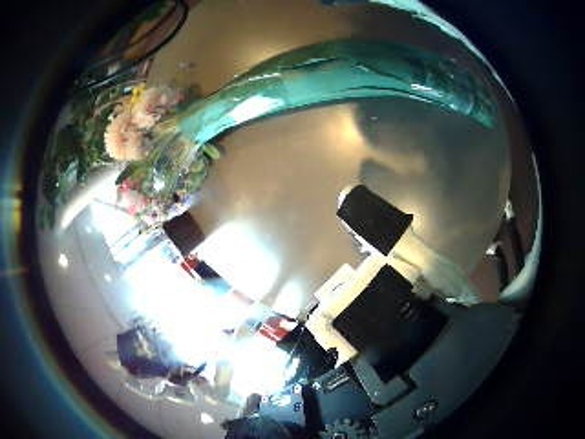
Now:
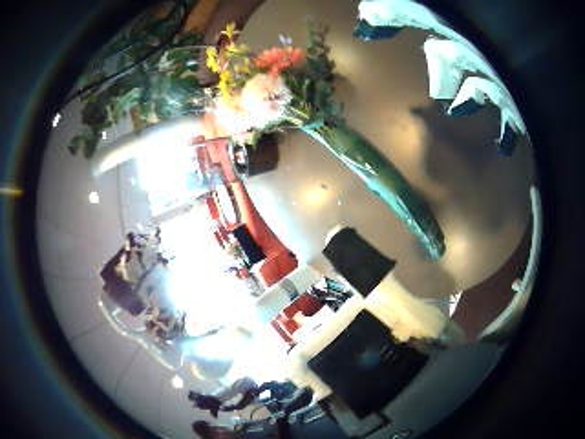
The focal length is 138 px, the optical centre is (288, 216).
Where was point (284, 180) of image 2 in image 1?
[214, 250]
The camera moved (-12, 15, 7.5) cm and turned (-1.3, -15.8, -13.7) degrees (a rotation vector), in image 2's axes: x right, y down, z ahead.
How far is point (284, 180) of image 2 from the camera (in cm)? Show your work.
Same point in image 1: (214, 250)
Lens distortion: too large to triangulate
Estimated depth ≈ 36.2 cm
